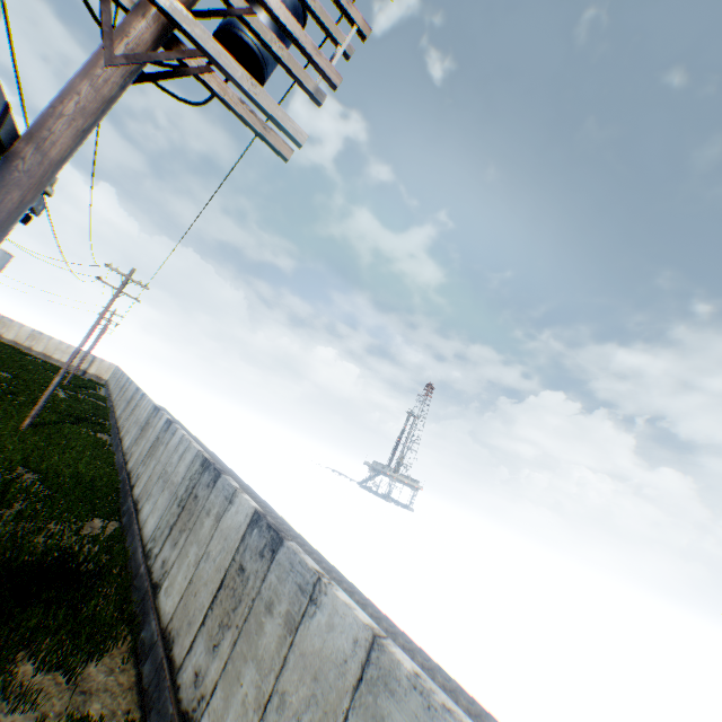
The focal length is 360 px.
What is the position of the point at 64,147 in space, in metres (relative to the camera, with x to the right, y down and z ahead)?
(-1.71, -1.23, 2.08)

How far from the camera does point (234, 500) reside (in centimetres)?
767

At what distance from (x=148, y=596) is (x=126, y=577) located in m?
1.92

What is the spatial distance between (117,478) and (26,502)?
16.9ft

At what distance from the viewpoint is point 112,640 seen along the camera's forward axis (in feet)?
23.9

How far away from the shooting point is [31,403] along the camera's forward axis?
23312 millimetres

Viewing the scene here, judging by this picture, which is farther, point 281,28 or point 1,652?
point 1,652

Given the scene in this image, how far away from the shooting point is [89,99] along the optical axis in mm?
2121

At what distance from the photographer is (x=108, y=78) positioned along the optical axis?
7.13 ft

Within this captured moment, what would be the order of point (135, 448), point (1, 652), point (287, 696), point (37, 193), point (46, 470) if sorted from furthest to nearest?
point (135, 448)
point (46, 470)
point (1, 652)
point (287, 696)
point (37, 193)

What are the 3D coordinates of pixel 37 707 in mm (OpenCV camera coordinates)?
(-4938, 5300, 5516)

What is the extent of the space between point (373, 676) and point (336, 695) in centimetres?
57

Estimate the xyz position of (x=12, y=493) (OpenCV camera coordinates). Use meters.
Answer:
(-10.65, 4.06, 11.05)

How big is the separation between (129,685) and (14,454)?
39.0 feet

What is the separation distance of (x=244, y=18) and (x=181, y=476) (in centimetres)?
1103

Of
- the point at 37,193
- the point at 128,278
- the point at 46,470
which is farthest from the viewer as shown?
the point at 128,278

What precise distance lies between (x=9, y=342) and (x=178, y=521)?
213 feet

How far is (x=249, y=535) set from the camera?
259 inches

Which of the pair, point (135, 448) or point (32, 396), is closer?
point (135, 448)

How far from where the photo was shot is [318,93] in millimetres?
3215

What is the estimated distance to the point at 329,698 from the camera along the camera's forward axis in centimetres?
389

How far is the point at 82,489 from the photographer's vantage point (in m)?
14.0

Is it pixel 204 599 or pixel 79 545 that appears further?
pixel 79 545
